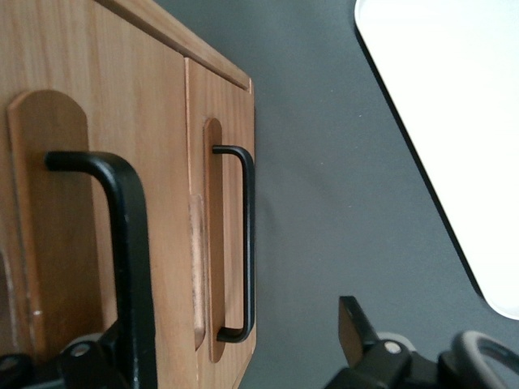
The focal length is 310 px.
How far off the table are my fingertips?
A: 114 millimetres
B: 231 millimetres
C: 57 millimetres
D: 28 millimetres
B
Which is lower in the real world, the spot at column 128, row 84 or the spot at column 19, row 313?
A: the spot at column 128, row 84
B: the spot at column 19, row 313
A
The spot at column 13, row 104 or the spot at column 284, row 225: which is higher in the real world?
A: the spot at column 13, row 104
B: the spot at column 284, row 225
A
